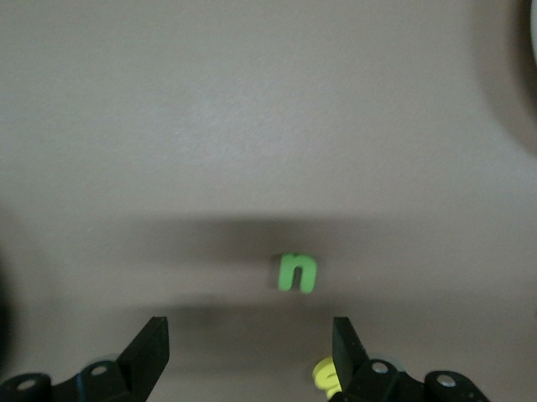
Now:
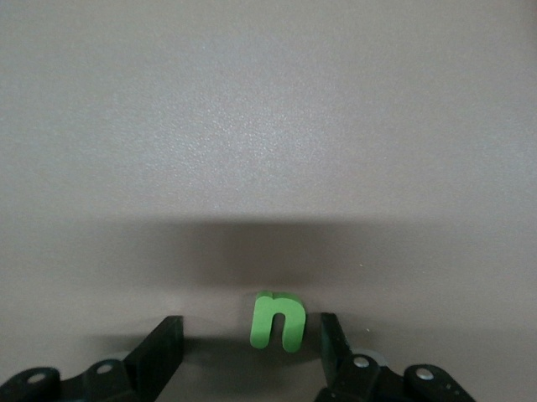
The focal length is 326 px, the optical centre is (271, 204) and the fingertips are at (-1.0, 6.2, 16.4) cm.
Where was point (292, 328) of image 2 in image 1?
[307, 276]
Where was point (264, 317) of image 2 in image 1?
[288, 269]
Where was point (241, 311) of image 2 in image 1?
[270, 265]
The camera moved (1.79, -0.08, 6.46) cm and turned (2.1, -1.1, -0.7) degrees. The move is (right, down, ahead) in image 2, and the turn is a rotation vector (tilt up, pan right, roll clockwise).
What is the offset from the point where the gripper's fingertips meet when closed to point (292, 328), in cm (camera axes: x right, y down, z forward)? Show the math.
Match in image 1: (307, 276)
Lens distortion: small
With the camera's turn undone = (307, 276) rotated by (-2.1, 1.1, 0.7) degrees = (313, 289)
Disparity in y = 289 - 328 = -39 px
Pixels from centre = 289 - 204 = 85 px
Depth = (focal length * move down - pixels from centre * move ahead) / disparity = (326 * (-0.08) - 85 * 6.46) / (-39) = (-26.08 - 549.1) / (-39) = -575.18 / (-39) = 14.7 cm
Right of the camera = (x - centre x) * depth / focal length = (292 - 271) * 14.7 / 326 = 0.9 cm
Down from the camera = (y - centre y) * depth / focal length = (328 - 204) * 14.7 / 326 = 5.6 cm
Offset = (right, down, depth) - fingertips = (0.9, 5.6, 14.7) - (-1.0, 6.2, 16.4) = (1.9, -0.6, -1.7) cm
Would closing now pinch that exact spot? maybe
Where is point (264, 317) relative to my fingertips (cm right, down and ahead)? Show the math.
Match in image 1: (288, 269)
Lens distortion: small
With the camera's turn undone = (288, 269) rotated by (-2.1, 1.1, 0.7) degrees = (294, 282)
Disparity in y = 282 - 317 = -35 px
Pixels from centre = 282 - 204 = 78 px
Depth = (focal length * move down - pixels from centre * move ahead) / disparity = (326 * (-0.08) - 78 * 6.46) / (-35) = (-26.08 - 503.88) / (-35) = -529.96 / (-35) = 15.1 cm
Right of the camera = (x - centre x) * depth / focal length = (264 - 271) * 15.1 / 326 = -0.3 cm
Down from the camera = (y - centre y) * depth / focal length = (317 - 204) * 15.1 / 326 = 5.2 cm
Offset = (right, down, depth) - fingertips = (-0.3, 5.2, 15.1) - (-1.0, 6.2, 16.4) = (0.7, -1.0, -1.3) cm
Would closing now pinch that exact spot? maybe
